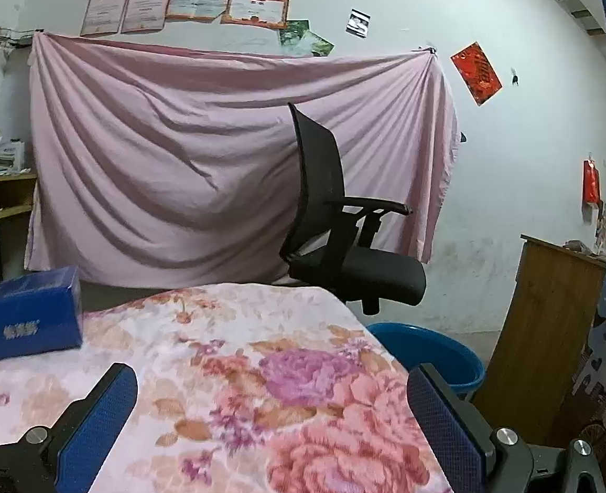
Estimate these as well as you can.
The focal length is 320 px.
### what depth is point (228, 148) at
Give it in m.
Roughly 1.235m.

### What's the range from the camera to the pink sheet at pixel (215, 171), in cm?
The depth is 124.4cm.

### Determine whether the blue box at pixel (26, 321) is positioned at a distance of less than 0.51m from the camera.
Yes

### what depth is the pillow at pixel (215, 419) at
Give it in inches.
Close to 10.6in.

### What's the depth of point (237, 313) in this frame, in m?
Roughly 0.521m.

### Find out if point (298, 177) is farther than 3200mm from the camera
No

